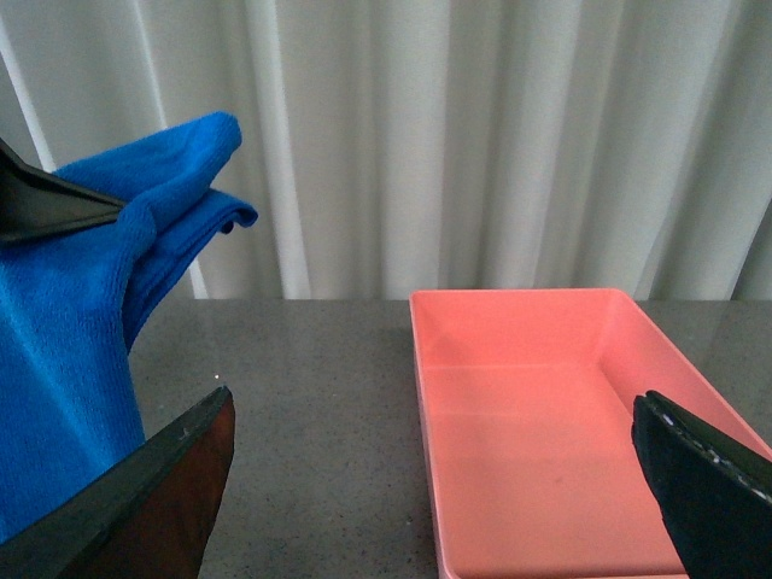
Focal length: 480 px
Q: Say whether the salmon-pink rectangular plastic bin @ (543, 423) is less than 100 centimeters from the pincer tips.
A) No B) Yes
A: B
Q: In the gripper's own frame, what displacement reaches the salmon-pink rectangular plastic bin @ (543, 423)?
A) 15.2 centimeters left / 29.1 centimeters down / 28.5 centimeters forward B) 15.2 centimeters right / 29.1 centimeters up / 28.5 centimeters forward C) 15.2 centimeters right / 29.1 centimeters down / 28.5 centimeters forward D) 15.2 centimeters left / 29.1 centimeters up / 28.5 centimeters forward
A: C
